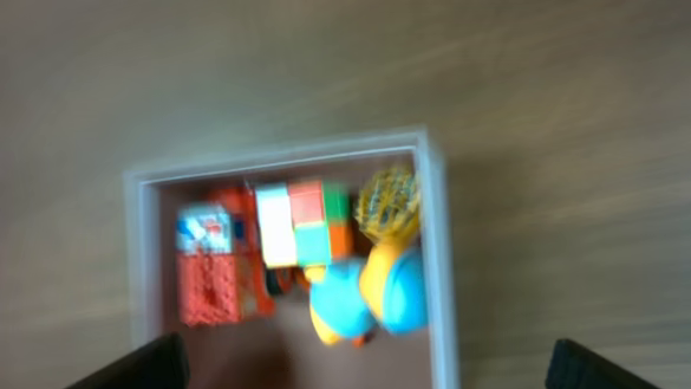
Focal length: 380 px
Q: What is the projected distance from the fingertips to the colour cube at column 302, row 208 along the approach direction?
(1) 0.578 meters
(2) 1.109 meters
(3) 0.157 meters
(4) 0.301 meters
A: 3
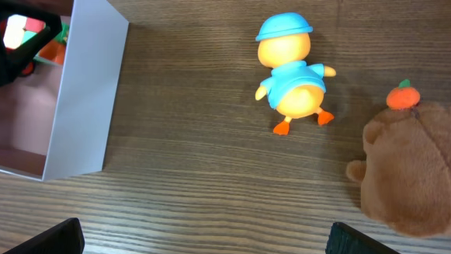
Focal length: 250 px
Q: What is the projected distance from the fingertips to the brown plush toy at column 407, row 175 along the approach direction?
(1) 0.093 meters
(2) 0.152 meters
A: 1
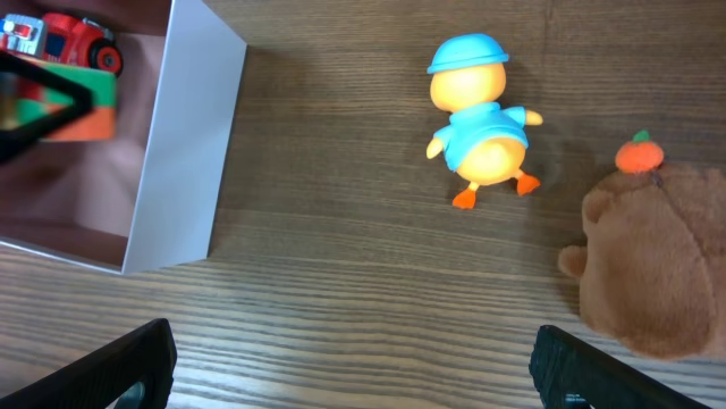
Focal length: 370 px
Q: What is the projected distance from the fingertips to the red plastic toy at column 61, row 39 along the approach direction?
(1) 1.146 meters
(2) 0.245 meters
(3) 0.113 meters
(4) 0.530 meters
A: 2
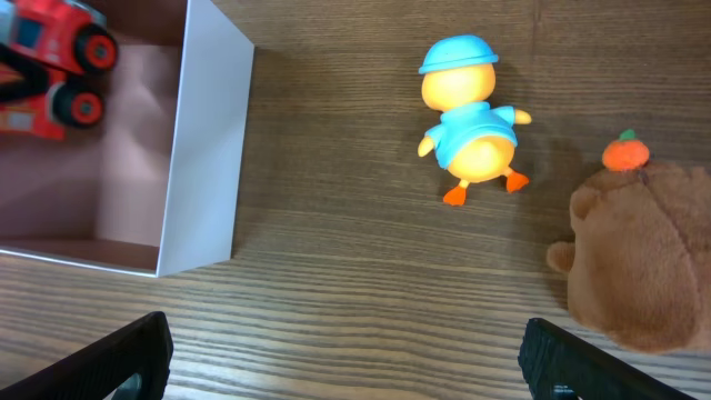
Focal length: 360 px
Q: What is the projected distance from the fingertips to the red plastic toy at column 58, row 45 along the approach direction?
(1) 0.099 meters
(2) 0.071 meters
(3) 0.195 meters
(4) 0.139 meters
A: 3
